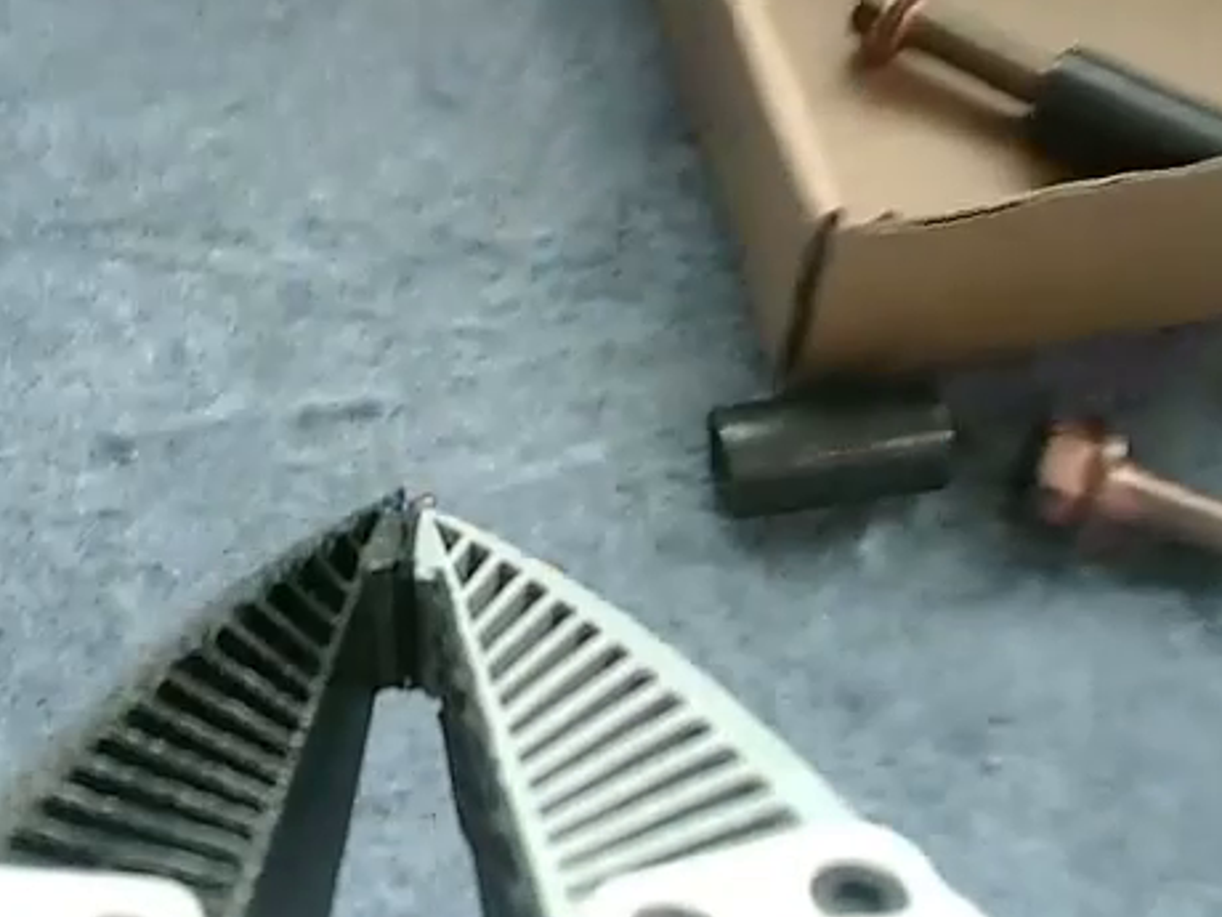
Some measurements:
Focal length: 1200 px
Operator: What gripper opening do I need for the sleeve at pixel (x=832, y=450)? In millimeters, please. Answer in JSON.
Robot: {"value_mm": 17}
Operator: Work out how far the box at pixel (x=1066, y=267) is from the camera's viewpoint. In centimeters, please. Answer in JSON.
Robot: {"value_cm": 18.0}
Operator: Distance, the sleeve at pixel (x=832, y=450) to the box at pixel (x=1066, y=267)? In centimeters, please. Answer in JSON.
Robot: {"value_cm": 4.4}
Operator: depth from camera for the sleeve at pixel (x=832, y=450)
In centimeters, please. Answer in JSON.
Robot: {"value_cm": 18.4}
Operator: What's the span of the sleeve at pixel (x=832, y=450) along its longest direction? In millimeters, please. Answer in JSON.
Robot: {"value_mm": 37}
